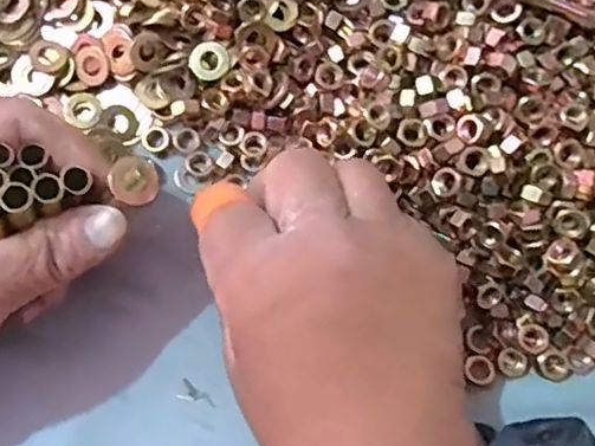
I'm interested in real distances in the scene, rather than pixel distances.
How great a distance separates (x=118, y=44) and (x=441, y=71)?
0.447 ft

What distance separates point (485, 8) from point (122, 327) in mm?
206

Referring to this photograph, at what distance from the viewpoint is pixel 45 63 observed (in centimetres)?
27.8

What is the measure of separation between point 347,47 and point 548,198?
0.102 meters

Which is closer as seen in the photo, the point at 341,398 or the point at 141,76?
the point at 341,398

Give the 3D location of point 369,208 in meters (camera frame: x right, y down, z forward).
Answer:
(0.025, -0.005, 0.231)

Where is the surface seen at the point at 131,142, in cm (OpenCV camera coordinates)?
(-7.3, -3.6, 28.7)

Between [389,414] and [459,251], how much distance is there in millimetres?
96

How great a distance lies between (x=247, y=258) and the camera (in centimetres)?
21.3

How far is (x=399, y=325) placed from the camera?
0.697 ft

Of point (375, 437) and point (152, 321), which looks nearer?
point (375, 437)

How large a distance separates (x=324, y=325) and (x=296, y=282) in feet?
0.053

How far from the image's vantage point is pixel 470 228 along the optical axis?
0.275 m

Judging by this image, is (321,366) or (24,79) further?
(24,79)

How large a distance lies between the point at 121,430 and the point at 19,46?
169 millimetres

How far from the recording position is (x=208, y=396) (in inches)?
10.50

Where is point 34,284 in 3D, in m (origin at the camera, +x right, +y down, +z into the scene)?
(-0.086, 0.020, 0.210)

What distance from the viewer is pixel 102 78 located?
0.282m

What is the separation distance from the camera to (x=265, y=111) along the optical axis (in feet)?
0.923

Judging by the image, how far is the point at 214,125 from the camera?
0.924ft

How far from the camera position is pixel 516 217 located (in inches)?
10.71
